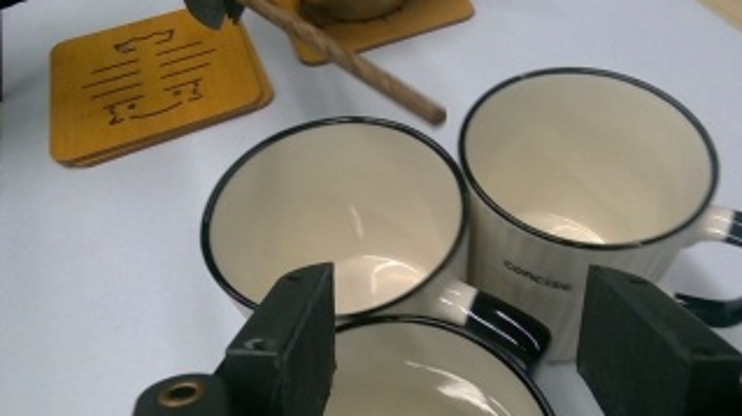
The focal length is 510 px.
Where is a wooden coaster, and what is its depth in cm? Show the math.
Pixel: (154, 77)
Edges: (52, 112), (253, 44)
Apparent size = √((253 - 52)² + (112 - 44)²) = 212 px
Physical size ≈ 14.6 cm
Depth = focal length × physical size / apparent size = 510 × 14.6 / 212 = 35.1 cm
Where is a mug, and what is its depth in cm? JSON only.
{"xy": [589, 156], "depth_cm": 22.1}
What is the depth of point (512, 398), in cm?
13.9
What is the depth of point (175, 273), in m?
0.275
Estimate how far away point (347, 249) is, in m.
0.244
